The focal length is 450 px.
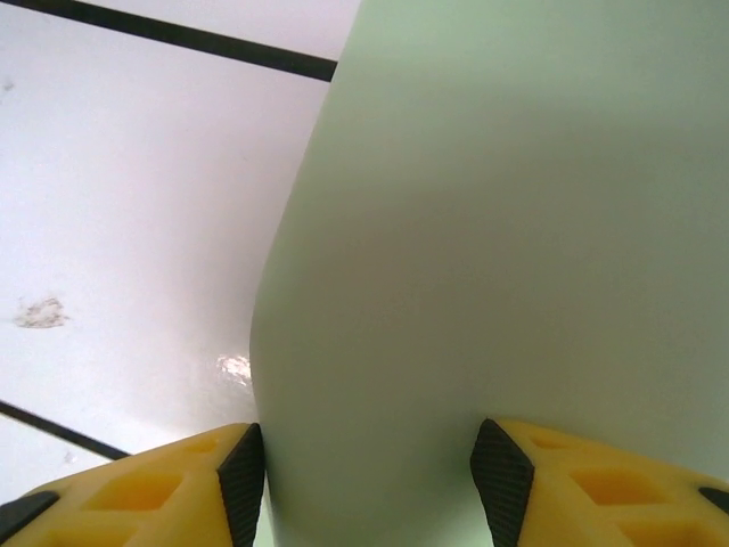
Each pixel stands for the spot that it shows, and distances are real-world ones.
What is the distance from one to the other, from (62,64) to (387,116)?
74 millimetres

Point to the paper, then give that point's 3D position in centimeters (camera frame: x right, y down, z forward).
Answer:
[501,227], at (2.5, -0.9, 8.2)

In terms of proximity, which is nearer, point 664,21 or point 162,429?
point 664,21

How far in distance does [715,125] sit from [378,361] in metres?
0.071

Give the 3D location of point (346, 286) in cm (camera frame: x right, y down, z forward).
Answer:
(-0.3, 0.2, 8.9)

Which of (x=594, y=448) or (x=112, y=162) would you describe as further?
(x=112, y=162)

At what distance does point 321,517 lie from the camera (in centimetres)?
9.7

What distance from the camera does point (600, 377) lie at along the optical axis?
8.4 cm

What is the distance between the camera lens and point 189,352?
10.4cm

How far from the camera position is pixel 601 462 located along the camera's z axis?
7.0 centimetres

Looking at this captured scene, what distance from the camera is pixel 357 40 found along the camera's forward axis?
0.270ft

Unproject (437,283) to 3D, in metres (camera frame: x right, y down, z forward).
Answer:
(0.014, 0.001, 0.086)

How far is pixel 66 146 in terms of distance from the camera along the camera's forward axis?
101 mm

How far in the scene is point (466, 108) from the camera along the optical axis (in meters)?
0.080

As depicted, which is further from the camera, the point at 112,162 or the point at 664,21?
the point at 112,162

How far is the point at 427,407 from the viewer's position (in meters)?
0.090

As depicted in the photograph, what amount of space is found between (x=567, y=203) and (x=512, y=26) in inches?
1.25

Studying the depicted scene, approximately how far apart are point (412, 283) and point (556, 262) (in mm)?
26
